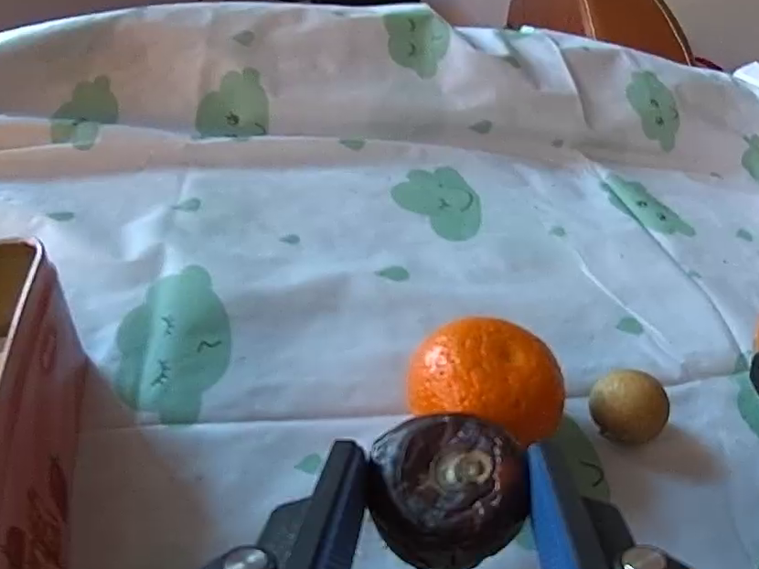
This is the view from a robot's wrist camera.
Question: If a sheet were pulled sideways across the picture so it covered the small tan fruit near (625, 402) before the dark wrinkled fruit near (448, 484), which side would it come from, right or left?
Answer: right

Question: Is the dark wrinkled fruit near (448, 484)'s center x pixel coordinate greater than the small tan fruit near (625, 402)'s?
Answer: no

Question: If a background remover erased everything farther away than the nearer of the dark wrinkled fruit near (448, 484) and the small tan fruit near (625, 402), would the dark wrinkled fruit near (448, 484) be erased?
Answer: no

